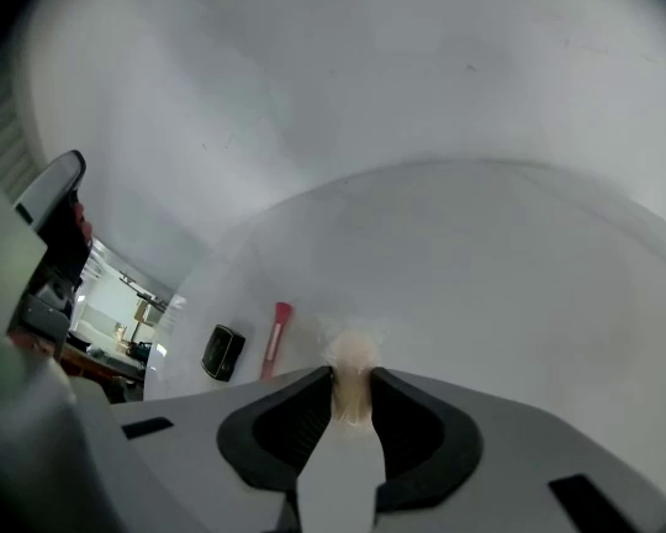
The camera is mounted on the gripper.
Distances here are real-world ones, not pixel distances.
Q1. How far are point (234, 212) and point (295, 342) from each other? A rough figure will do.
A1. 481mm

Q2. How much depth separates point (492, 343) from point (234, 212)? A rough figure will do.
A2. 423mm

Q3. Of point (470, 237) and point (295, 342), which one is farther from the camera?
A3. point (295, 342)

Q4. Less than 200mm between the lens and point (220, 136)? Yes or no?
A4. no

Q5. Does point (236, 132) sit beyond the 160mm mark from the camera? Yes or no?
A5. yes

Q6. I want to know how far point (195, 344) is from the camera. A rough figure will do.
A6. 305mm

Q7. How much is the distance from point (236, 132) to point (195, 344)? A rough figure will do.
A7. 415mm

